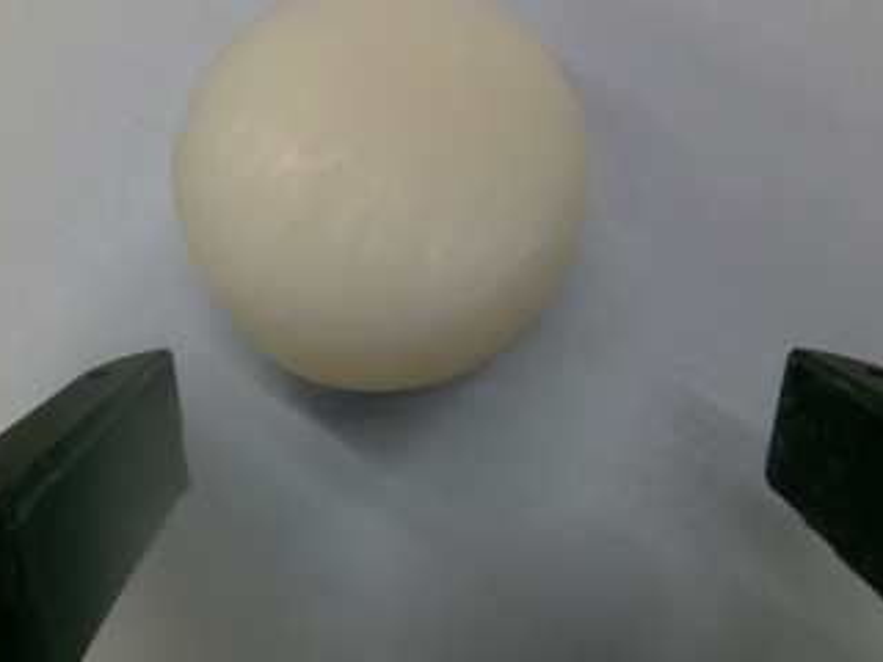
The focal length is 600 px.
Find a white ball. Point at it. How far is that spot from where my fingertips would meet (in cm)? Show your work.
Where the fingertips would meet: pixel (465, 365), depth ≈ 11.2 cm
White ball: pixel (382, 177), depth ≈ 8.7 cm
Forward = object depth - fingertip depth = 8.7 - 11.2 = -2.5 cm
Right of the fingertips ≈ -1.4 cm
Down from the fingertips ≈ -2.9 cm
Straight-line distance = sqrt(forward^2 + right^2 + down^2) = sqrt((-2.5)^2 + (-1.4)^2 + (-2.9)^2) = 4.1 cm
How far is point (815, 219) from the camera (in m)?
0.12
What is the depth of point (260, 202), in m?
0.09
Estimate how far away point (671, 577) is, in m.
0.11
